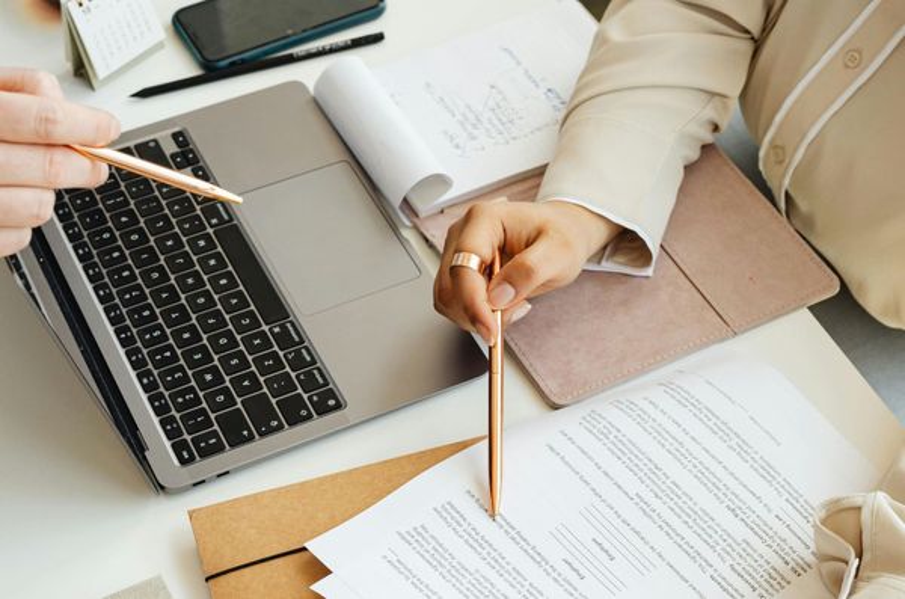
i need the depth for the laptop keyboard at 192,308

95.0 centimeters.

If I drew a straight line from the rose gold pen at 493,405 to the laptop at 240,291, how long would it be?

16.2 centimeters.

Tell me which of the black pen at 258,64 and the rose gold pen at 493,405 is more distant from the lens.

The black pen.

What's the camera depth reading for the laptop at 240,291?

95.8 centimeters.

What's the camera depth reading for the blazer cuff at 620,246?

99.6 centimeters.

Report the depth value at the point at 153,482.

89.4 centimeters.

